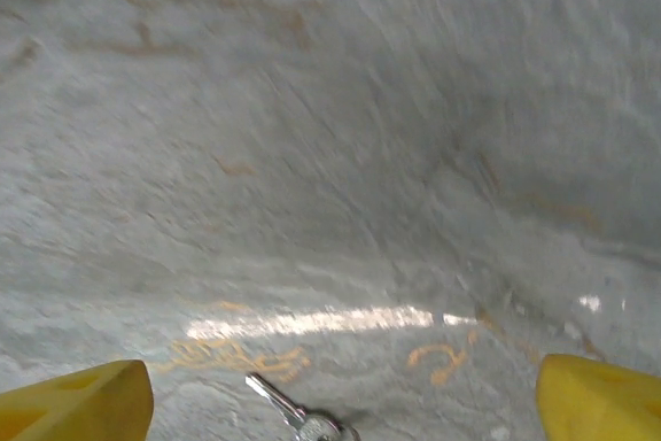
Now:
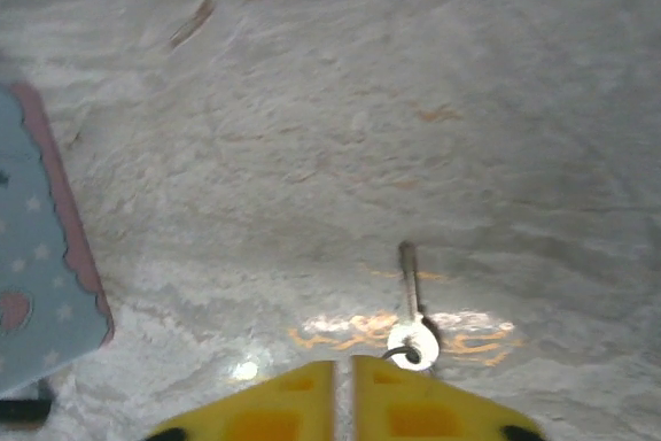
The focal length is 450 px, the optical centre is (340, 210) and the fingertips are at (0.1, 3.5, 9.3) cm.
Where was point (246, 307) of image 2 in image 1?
[71, 335]
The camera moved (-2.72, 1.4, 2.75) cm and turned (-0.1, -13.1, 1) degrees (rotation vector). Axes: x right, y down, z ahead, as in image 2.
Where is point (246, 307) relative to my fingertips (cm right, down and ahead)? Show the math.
In image 1: (71, 335)
Lens distortion: small
Corrected for the turn = (71, 335) rotated by (0.1, 13.1, -1) degrees = (198, 325)
Disparity in x = 198 - 246 = -48 px
Pixels from centre = 198 - 340 = -142 px
Depth = (focal length * move right - pixels from centre * move ahead) / disparity = (450 * (-2.72) - (-142) * 2.75) / (-48) = (-1224 - (-390.5)) / (-48) = -833.5 / (-48) = 17.4 cm
Right of the camera = (x - centre x) * depth / focal length = (246 - 340) * 17.4 / 450 = -3.6 cm
Down from the camera = (y - centre y) * depth / focal length = (307 - 210) * 17.4 / 450 = 3.8 cm
Offset = (right, down, depth) - fingertips = (-3.6, 3.8, 17.4) - (0.1, 3.5, 9.3) = (-3.7, 0.3, 8.1) cm
Would the fingertips close on that exact spot? no
